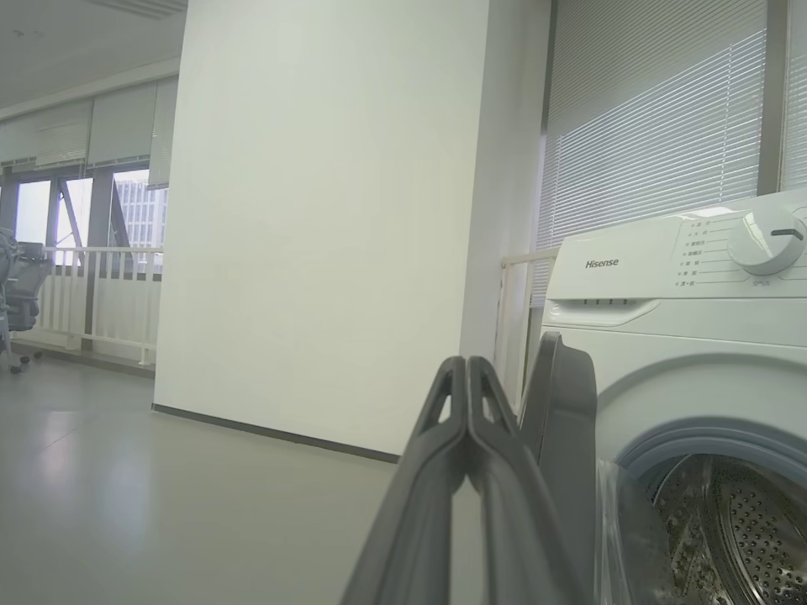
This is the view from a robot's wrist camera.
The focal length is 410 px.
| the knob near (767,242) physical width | 0.2 ft. |
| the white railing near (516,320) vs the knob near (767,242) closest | The knob. |
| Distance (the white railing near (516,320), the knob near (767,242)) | 5.5 ft. |
